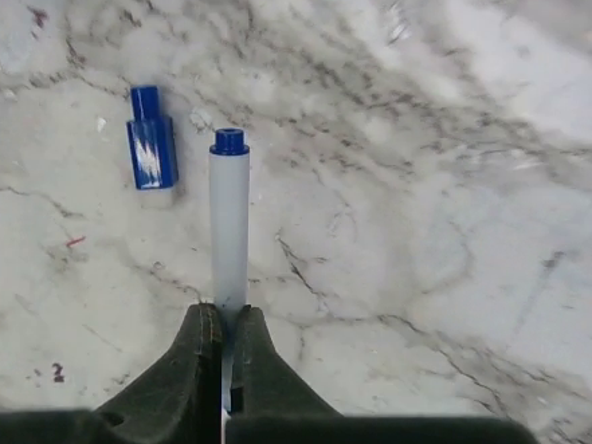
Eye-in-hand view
From the look of it, the small blue pen cap located at (x=151, y=156) is 17.0 cm from the camera.
Comparing the surface at (x=412, y=411) and the pale grey pen located at (x=231, y=211), the smaller distance from the camera belongs to the pale grey pen located at (x=231, y=211).
Of the pair the surface at (x=461, y=386) and the surface at (x=204, y=317), the one farther out is the surface at (x=461, y=386).
Seen from the camera, the surface at (x=306, y=164) lies at a depth of 18.2 cm.
The distance from the camera to the surface at (x=250, y=65) is 17.2 cm.
The small blue pen cap located at (x=151, y=156) lies at a distance from the surface at (x=243, y=57) of about 4.4 cm.
The surface at (x=321, y=126) appears at a camera distance of 17.8 cm.
From the viewpoint of this photo, the surface at (x=243, y=57) is 17.2 cm away.
